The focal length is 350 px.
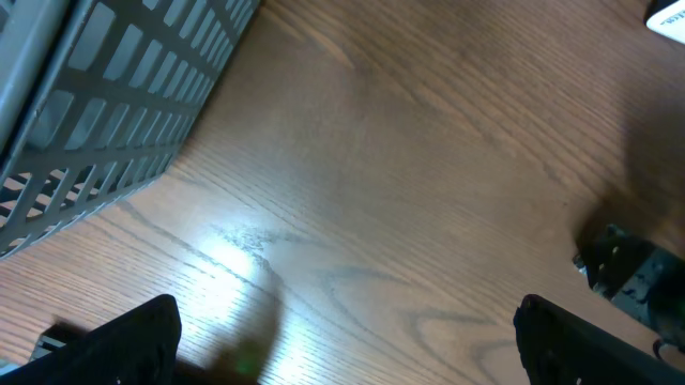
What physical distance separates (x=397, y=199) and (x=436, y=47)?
0.169 metres

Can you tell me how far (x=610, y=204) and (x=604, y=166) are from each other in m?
0.048

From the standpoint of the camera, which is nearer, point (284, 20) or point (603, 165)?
point (284, 20)

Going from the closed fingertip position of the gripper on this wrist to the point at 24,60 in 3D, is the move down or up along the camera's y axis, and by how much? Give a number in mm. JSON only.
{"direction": "up", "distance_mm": 73}

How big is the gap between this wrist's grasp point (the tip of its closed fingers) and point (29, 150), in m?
0.133

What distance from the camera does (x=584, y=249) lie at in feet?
1.327

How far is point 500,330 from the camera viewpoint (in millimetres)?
418

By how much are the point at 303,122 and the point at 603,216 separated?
37.1 centimetres

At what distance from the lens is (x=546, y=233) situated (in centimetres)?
40.9

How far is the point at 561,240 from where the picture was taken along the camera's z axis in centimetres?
41.1

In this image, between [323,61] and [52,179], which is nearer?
[52,179]

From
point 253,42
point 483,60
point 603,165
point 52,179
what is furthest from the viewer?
point 603,165

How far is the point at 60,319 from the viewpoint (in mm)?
370

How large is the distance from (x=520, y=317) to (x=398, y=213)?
295mm

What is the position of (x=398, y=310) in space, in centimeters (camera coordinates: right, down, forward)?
(6.2, 13.6, 40.3)

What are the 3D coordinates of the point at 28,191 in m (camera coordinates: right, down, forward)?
(-0.132, -0.001, 0.143)

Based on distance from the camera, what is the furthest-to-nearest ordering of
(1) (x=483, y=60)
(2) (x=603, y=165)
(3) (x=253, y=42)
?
(2) (x=603, y=165) > (1) (x=483, y=60) > (3) (x=253, y=42)

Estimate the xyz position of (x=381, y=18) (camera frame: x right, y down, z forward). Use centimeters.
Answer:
(3.8, -18.3, 36.3)

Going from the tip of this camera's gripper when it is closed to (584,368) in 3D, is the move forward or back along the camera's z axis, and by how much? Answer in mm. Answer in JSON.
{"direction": "back", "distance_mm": 25}

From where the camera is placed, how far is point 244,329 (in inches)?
15.34

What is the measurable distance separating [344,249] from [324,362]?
0.447 ft

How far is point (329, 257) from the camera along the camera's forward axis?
0.388 m

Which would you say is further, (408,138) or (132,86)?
(408,138)

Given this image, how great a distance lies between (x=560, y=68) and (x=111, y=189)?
1.474 ft

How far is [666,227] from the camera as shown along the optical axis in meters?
0.422

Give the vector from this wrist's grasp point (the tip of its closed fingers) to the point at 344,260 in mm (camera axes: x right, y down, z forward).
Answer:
(0, 41, 295)

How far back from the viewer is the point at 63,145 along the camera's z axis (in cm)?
15.0
